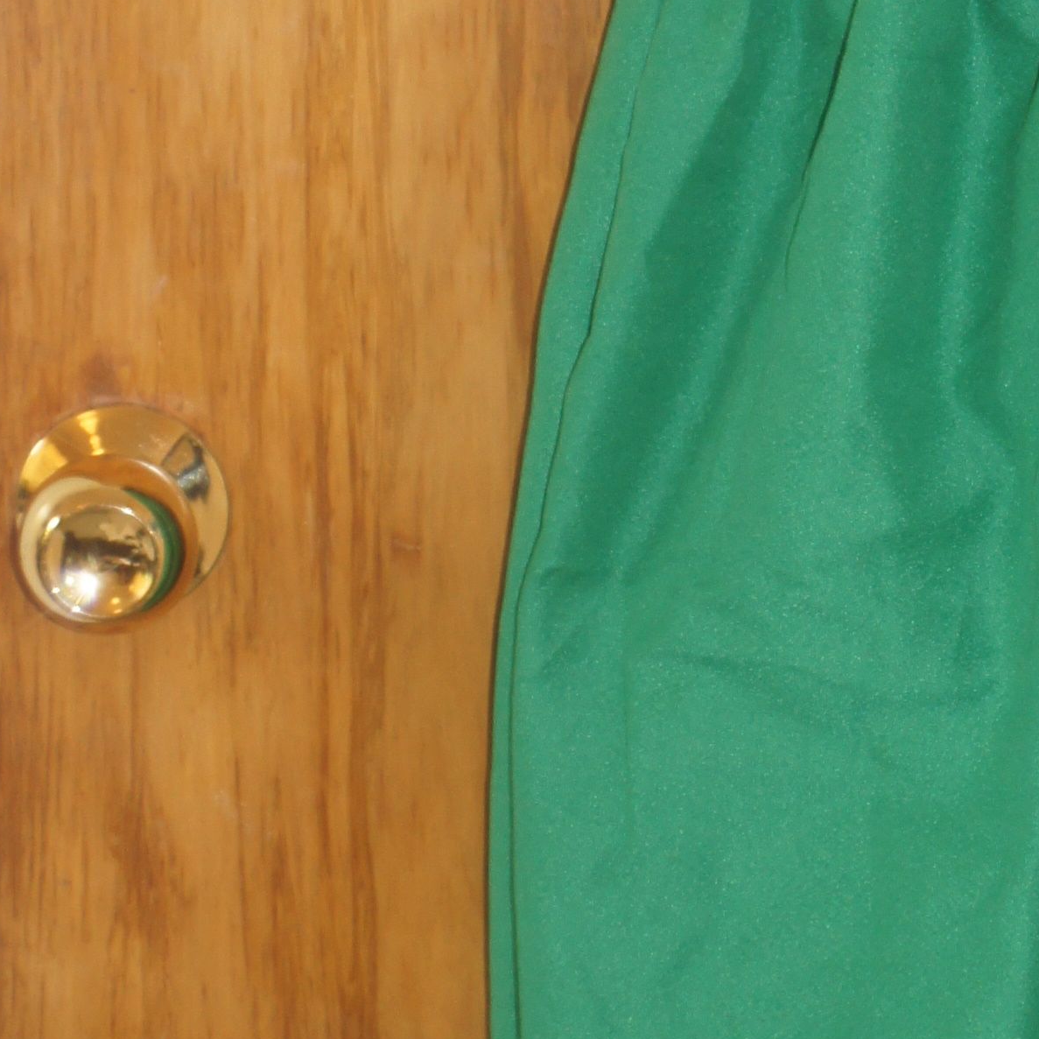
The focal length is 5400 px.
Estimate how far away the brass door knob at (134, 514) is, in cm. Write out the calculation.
Edges: (115, 402), (115, 626)
Real span ≈ 6.7 cm
Apparent span = 626 − 402 = 224 px
Depth = focal length × real span / apparent span = 5400 × 6.7 / 224 = 161.5 cm
